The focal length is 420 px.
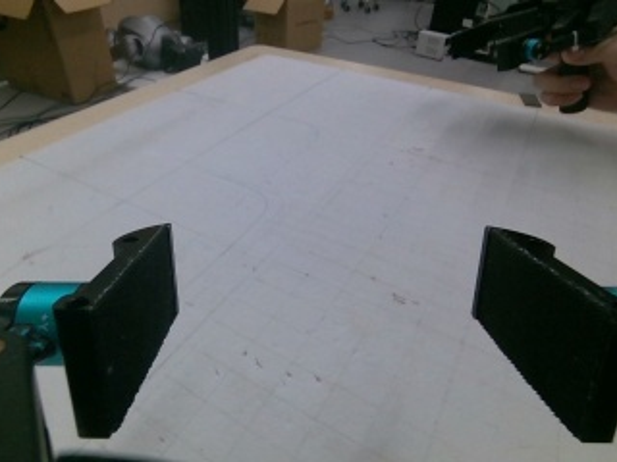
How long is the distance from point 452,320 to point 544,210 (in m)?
0.157

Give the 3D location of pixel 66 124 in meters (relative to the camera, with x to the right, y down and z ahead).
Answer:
(-0.244, -0.108, 0.407)

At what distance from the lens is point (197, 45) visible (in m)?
2.371

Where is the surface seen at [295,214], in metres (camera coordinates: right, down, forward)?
(-0.010, -0.012, 0.311)

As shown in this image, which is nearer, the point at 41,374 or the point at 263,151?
the point at 41,374

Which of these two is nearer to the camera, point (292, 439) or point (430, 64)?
point (292, 439)

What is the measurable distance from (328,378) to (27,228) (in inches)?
9.01

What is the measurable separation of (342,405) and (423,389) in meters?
0.041

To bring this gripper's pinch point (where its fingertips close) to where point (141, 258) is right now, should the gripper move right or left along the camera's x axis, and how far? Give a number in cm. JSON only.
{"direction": "left", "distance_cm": 3.6}

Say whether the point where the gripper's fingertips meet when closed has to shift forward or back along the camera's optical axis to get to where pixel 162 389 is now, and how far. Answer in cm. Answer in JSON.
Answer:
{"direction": "forward", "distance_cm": 8.0}

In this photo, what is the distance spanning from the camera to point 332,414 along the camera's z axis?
0.191 m

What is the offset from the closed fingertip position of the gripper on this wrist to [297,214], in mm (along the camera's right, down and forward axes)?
(-12, -20, 197)

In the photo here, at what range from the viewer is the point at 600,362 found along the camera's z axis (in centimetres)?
6.9

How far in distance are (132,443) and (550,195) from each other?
1.151 feet

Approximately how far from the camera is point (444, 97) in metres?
0.523

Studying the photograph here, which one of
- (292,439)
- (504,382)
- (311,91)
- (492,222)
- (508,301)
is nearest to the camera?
(508,301)

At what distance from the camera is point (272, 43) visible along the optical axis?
281.3 centimetres

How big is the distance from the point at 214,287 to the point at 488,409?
15.6 centimetres

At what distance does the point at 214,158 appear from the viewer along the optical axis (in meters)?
0.369

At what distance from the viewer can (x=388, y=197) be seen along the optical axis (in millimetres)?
338

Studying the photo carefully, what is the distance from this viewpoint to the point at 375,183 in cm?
35.3

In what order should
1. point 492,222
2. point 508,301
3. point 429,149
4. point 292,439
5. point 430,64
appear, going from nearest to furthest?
point 508,301, point 292,439, point 492,222, point 429,149, point 430,64

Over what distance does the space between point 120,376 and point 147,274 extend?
0.021 metres

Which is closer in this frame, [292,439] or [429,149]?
[292,439]

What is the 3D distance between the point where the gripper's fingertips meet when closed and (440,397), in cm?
12.8

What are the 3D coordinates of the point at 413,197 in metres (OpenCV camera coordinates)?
(0.083, -0.027, 0.341)

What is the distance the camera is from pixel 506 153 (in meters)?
0.413
